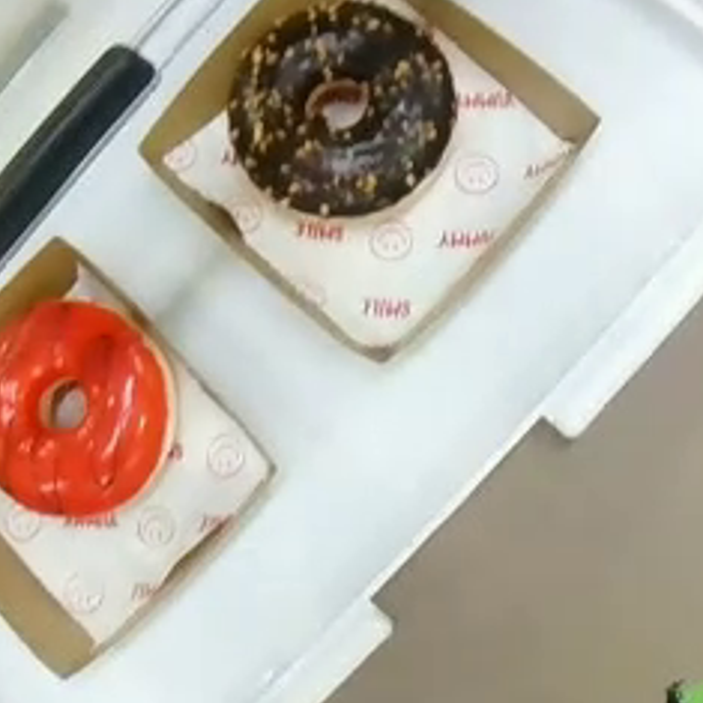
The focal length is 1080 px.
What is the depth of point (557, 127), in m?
0.418
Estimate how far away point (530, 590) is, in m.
0.423
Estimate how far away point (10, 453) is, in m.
0.443
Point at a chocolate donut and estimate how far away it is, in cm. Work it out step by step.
Location: (345, 91)
Opposite edges: (232, 128), (453, 91)
Size in pixels = √((453 - 232)² + (128 - 91)²) = 224 px
True size ≈ 9.1 cm
Depth = focal length × true size / size in pixels = 1080 × 9.1 / 224 = 43.9 cm
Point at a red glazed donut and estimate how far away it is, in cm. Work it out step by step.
Location: (73, 402)
Opposite edges: (71, 300), (71, 516)
Size in pixels = 516 - 300 = 216 px
True size ≈ 8.9 cm
Depth = focal length × true size / size in pixels = 1080 × 8.9 / 216 = 44.5 cm
